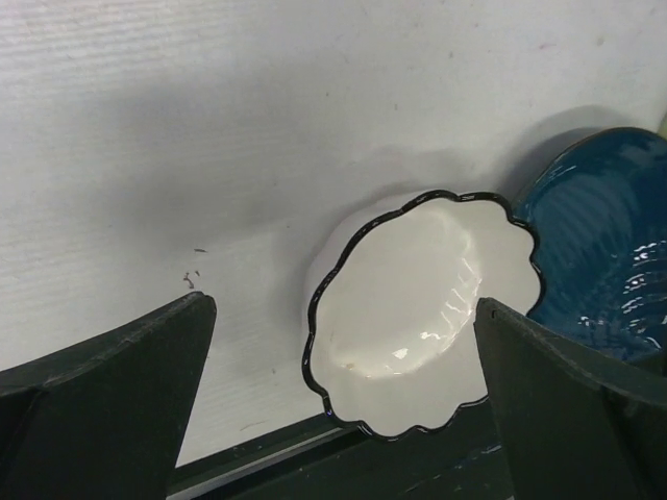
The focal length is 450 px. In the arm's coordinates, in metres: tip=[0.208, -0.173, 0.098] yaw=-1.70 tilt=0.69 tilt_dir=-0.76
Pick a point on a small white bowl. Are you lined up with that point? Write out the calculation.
Small white bowl: pixel (426, 252)
Where the gripper would land, going straight down: (271, 234)
Gap right in the picture ≈ 0.092 m
Gap up in the picture ≈ -0.021 m
Picture right, in the arm's axes = (cos(yaw), sin(yaw)) = (cos(-1.70), sin(-1.70)) = (-0.129, -0.992)
Picture up, in the arm's axes = (-sin(yaw), cos(yaw)) = (0.992, -0.129)
Move = gap right · picture right + gap up · picture up = 0.092 · (-0.129, -0.992) + (-0.021) · (0.992, -0.129) = (-0.033, -0.089) m
Target = tip + move = (0.208, -0.173) + (-0.033, -0.089) = (0.175, -0.262) m
Length of the move = √((-0.033)² + (-0.089)²) = 0.095 m
Lined up (within 0.02 m)? 0.095 ≥ 0.02, so no
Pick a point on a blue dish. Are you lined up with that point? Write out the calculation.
Blue dish: pixel (604, 205)
Where the gripper would land, going straight down: (271, 234)
Gap right in the picture ≈ 0.201 m
Gap up in the picture ≈ 0.003 m
Picture right, in the arm's axes = (cos(yaw), sin(yaw)) = (cos(-1.70), sin(-1.70)) = (-0.129, -0.992)
Picture up, in the arm's axes = (-sin(yaw), cos(yaw)) = (0.992, -0.129)
Move = gap right · picture right + gap up · picture up = 0.201 · (-0.129, -0.992) + 0.003 · (0.992, -0.129) = (-0.023, -0.200) m
Target = tip + move = (0.208, -0.173) + (-0.023, -0.200) = (0.185, -0.373) m
Length of the move = √((-0.023)² + (-0.200)²) = 0.201 m
Lined up (within 0.02 m)? 0.201 ≥ 0.02, so no
